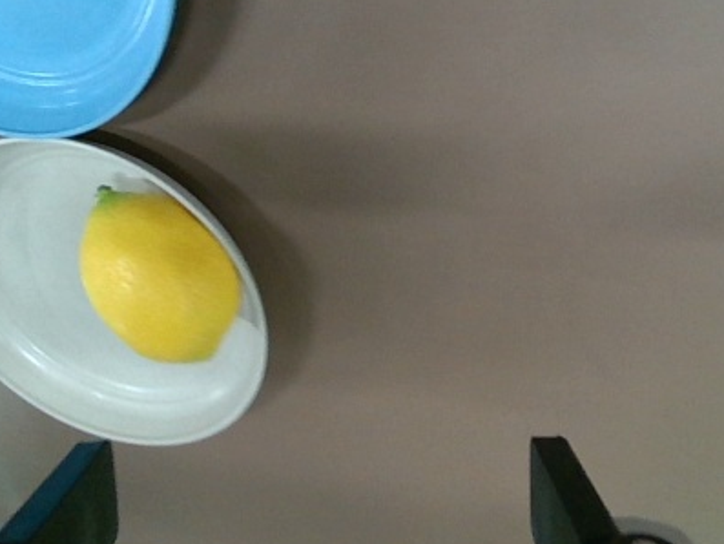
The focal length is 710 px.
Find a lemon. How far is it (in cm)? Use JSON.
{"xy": [161, 276], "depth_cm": 31.0}
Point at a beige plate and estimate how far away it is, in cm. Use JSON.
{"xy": [4, 280], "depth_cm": 40.4}
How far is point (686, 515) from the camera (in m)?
0.362
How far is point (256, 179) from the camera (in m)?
0.332
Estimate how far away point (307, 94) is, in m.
0.300
